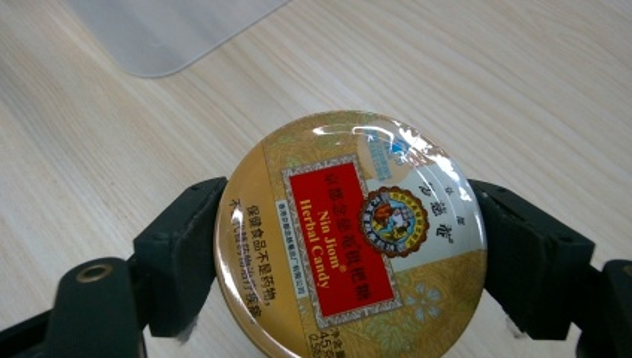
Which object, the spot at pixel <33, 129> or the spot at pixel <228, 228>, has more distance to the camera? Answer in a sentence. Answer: The spot at pixel <33, 129> is further.
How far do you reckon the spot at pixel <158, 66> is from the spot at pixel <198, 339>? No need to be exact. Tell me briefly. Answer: Best guess: 6 in.
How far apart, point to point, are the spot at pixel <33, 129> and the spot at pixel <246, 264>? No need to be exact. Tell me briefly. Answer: Looks like 7 in.
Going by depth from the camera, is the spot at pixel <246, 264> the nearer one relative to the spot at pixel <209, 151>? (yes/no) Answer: Yes
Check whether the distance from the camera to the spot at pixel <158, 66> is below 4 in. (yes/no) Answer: No
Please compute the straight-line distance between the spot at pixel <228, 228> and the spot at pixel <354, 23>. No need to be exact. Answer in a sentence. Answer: That's roughly 7 in.
